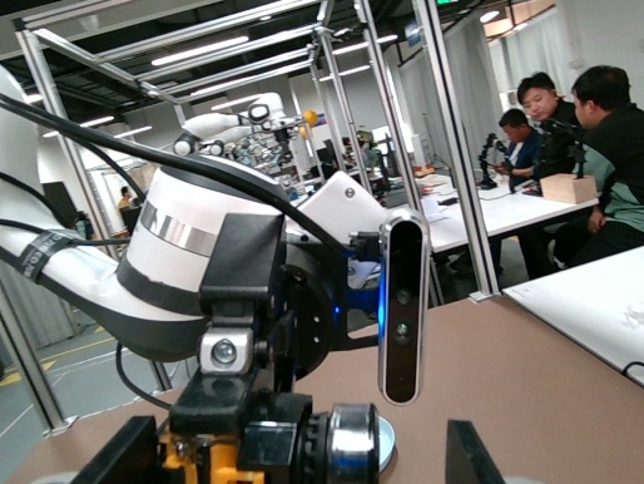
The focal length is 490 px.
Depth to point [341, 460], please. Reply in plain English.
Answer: Relative to the camera, point [341, 460] sits at a depth of 21.5cm.
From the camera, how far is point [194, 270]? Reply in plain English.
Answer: Point [194, 270] appears at a camera distance of 29.5cm.
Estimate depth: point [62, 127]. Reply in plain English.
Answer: Relative to the camera, point [62, 127] sits at a depth of 26.4cm.
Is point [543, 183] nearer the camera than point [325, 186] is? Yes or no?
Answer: no
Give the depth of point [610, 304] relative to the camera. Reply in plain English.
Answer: The distance from the camera to point [610, 304] is 100.8cm.
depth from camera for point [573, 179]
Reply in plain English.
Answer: From the lens, point [573, 179] is about 188.2cm away.
